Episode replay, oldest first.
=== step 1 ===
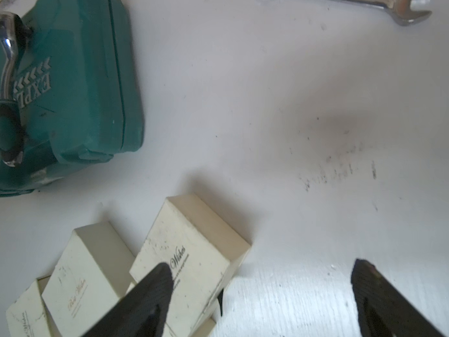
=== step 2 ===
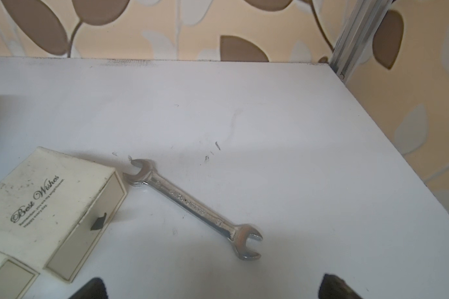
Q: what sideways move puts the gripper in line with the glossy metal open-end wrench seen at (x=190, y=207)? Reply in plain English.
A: About 0.7 inches left.
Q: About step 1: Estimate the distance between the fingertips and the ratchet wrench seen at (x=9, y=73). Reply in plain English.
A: It measures 12.5 inches.
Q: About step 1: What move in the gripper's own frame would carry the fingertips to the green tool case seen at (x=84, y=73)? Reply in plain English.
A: To get to the green tool case seen at (x=84, y=73): 6.6 inches left, 2.3 inches up and 6.2 inches forward.
